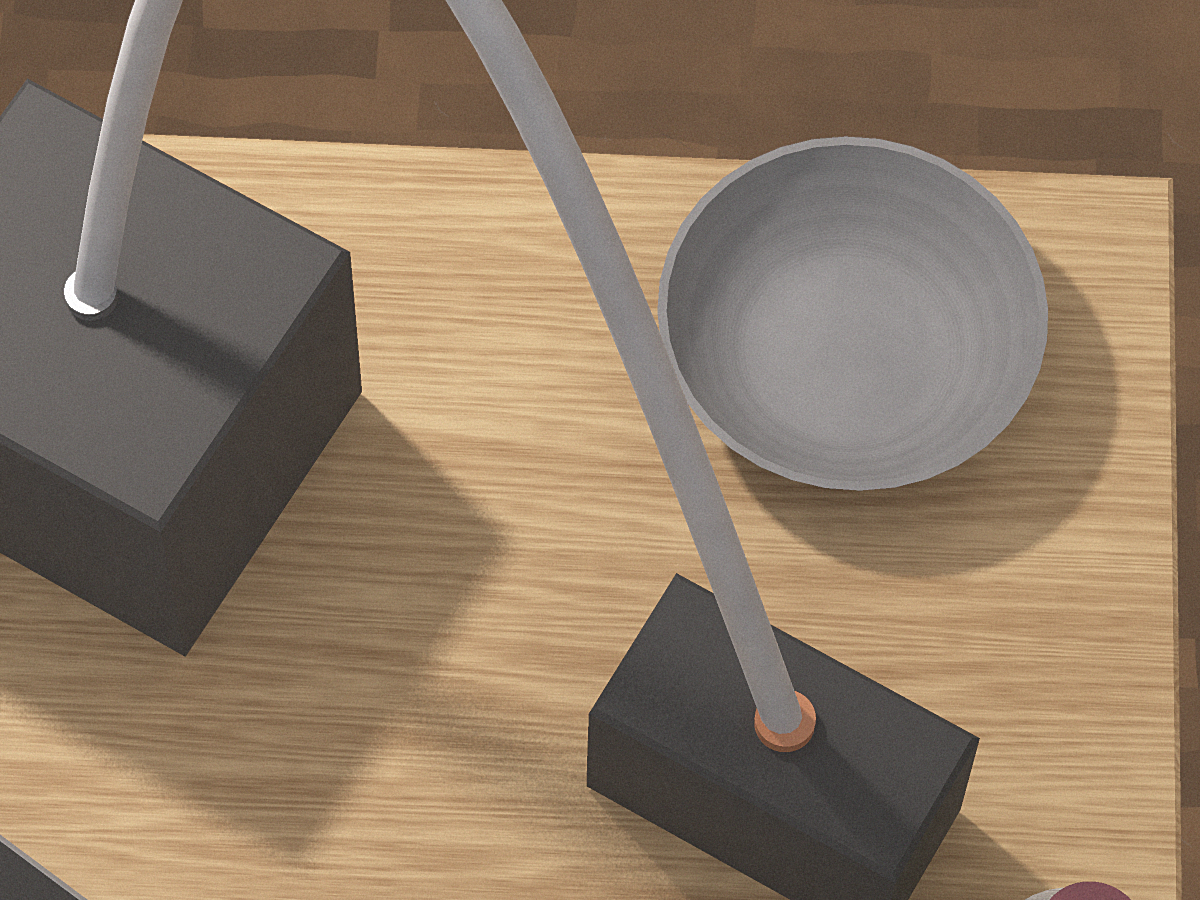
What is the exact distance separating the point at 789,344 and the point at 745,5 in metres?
0.902

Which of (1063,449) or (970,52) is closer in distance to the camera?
(1063,449)

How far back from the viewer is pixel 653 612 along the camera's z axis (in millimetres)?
1358

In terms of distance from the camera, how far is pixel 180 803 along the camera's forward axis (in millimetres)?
1404

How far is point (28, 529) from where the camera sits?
1396 millimetres

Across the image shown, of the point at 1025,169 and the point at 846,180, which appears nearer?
the point at 846,180

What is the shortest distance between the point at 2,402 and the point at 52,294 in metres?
0.038

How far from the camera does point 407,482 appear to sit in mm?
1449

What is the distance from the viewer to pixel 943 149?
2.313 metres

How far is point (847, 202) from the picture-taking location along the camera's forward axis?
58.08 inches

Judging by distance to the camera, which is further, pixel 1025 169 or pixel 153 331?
pixel 1025 169

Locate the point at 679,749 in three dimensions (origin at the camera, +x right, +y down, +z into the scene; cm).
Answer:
(2.4, 9.0, 133.9)

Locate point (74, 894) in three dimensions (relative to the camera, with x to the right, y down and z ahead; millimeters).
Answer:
(-163, 138, 1383)

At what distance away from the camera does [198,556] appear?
1.377 meters

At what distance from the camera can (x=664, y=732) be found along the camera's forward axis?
4.399 ft

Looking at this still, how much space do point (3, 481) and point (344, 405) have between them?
0.130 metres

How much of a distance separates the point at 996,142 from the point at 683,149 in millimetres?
163
